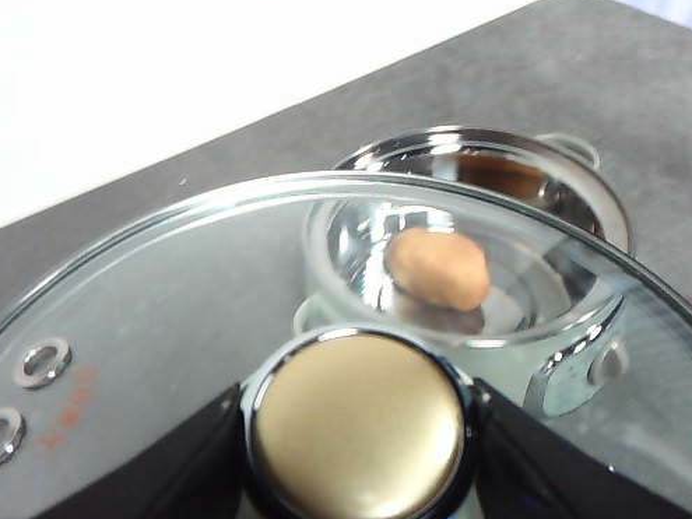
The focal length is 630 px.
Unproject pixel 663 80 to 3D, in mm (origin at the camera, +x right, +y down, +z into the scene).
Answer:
(419, -236, 841)

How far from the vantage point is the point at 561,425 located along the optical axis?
175mm

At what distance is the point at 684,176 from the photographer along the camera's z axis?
0.696 meters

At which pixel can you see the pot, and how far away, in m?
(606, 210), 0.484 m

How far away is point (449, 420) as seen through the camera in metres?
0.108

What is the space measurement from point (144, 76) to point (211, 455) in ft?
2.270

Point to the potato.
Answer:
(438, 269)

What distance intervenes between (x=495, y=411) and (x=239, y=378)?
89mm

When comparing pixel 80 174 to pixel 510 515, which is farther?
pixel 80 174

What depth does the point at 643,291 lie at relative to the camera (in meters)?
0.184

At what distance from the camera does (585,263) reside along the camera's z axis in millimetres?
193

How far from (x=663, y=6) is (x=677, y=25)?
41.5 cm

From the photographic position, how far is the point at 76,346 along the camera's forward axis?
0.603 feet

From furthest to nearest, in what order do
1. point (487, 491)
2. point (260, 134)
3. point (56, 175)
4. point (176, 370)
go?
point (260, 134), point (56, 175), point (176, 370), point (487, 491)

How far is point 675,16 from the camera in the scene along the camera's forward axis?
1.346 m

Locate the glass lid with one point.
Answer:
(153,316)

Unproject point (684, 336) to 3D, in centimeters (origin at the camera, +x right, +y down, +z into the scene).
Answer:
(9.4, 2.1, 17.5)

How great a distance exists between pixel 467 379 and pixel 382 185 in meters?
0.107

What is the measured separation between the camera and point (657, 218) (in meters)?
0.651

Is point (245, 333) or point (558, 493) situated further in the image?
point (245, 333)
